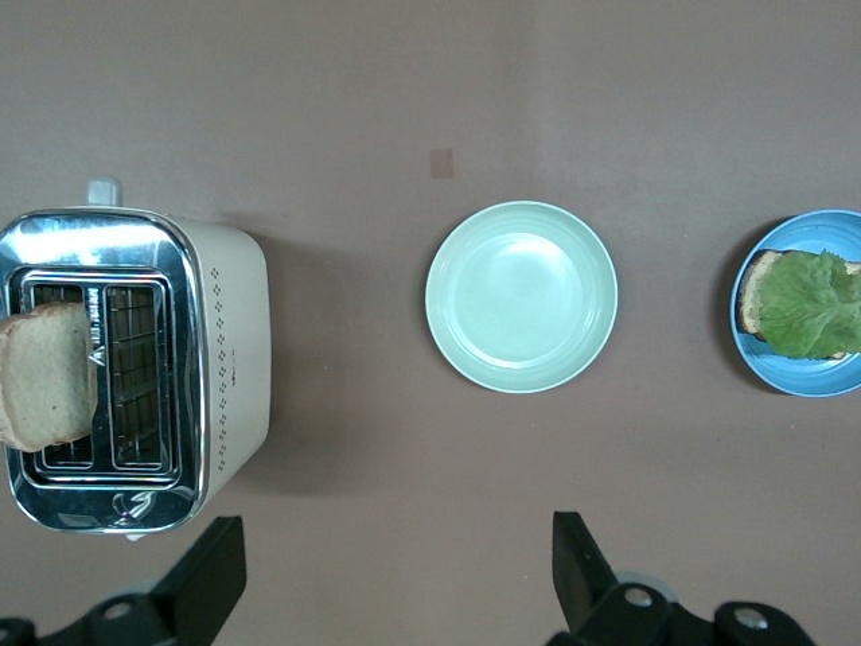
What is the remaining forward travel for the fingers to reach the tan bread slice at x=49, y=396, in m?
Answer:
0.207 metres
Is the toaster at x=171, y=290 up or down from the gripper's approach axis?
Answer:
up
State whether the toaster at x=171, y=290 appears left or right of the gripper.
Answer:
left
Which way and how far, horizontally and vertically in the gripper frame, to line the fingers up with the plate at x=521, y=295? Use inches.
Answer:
4.0 inches right and 2.5 inches up
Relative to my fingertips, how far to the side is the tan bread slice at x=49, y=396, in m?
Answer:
0.267 metres left
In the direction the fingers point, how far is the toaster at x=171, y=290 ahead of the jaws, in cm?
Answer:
22.0 centimetres
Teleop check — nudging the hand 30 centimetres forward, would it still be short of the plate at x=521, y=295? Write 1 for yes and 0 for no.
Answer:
1
